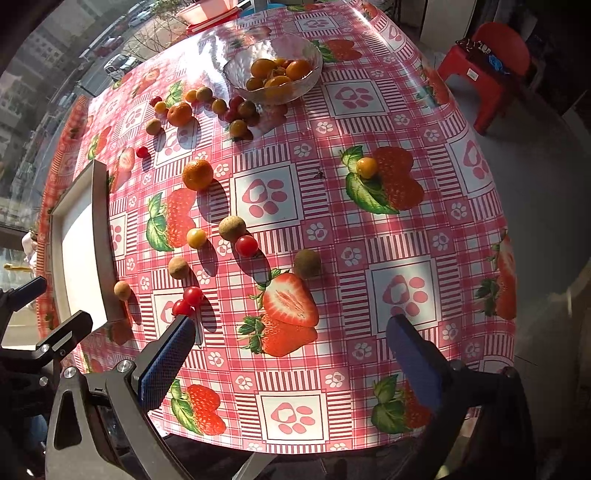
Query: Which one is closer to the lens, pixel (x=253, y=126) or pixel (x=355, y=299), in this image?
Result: pixel (x=355, y=299)
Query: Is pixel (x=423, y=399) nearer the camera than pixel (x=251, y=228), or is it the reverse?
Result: pixel (x=423, y=399)
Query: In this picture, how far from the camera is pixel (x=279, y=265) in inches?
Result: approximately 8.9 inches
